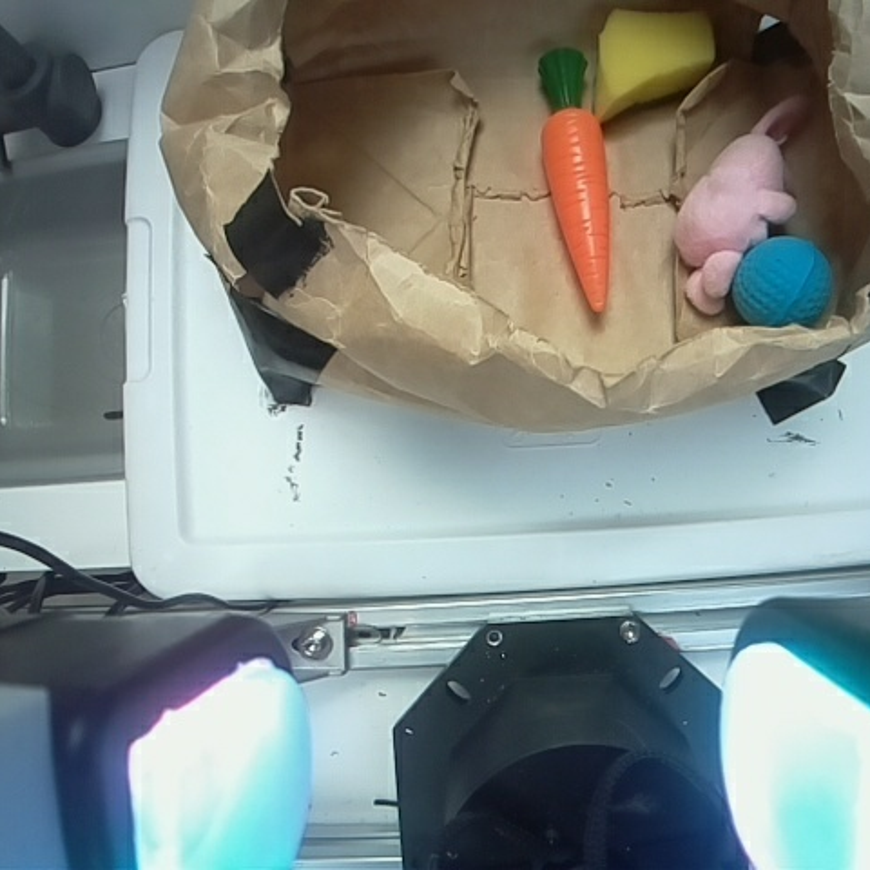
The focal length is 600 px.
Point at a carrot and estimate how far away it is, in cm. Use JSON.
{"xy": [577, 178], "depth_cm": 26.7}
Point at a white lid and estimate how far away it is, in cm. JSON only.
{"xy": [573, 492], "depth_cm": 27.7}
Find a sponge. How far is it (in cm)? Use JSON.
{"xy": [649, 55], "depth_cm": 26.2}
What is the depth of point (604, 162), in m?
0.269
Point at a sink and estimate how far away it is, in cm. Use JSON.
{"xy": [29, 347], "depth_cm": 29.1}
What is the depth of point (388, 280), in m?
0.168
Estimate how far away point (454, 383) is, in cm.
17.8
